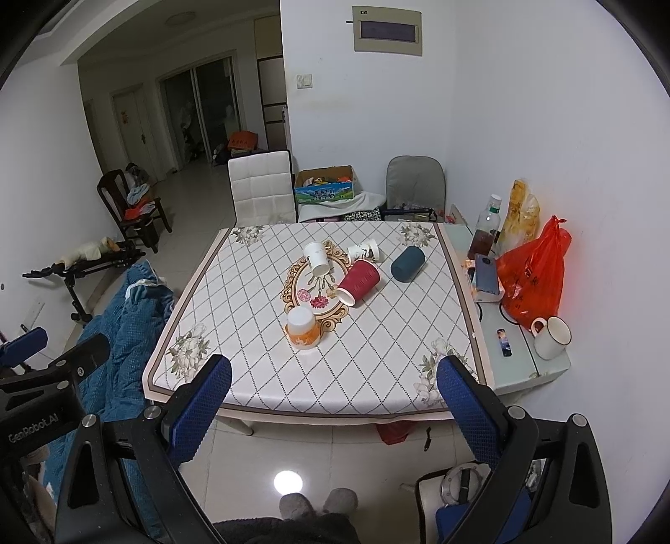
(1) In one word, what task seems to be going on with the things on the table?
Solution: Tidying
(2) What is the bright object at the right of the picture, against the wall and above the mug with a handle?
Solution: It is a red plastic bag.
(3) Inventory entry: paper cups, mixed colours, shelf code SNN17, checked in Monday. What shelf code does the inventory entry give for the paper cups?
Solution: SNN17
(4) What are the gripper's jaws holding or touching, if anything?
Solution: Nothing, they are empty
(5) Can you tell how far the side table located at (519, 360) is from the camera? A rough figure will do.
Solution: 54 cm.
